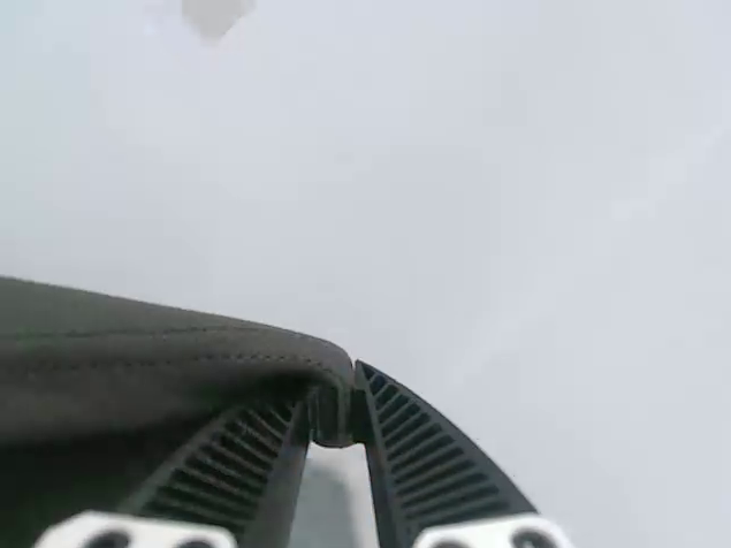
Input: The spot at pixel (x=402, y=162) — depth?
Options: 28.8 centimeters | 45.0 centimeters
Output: 45.0 centimeters
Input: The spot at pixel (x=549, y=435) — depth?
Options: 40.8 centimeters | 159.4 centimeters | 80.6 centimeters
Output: 40.8 centimeters
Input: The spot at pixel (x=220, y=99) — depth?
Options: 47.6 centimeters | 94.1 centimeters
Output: 47.6 centimeters
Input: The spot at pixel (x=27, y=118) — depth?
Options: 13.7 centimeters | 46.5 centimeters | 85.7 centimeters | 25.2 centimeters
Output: 46.5 centimeters
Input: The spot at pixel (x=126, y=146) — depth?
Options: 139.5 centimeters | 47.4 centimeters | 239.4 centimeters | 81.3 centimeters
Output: 47.4 centimeters
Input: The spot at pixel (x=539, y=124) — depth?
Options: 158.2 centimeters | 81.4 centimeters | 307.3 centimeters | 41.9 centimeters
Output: 41.9 centimeters
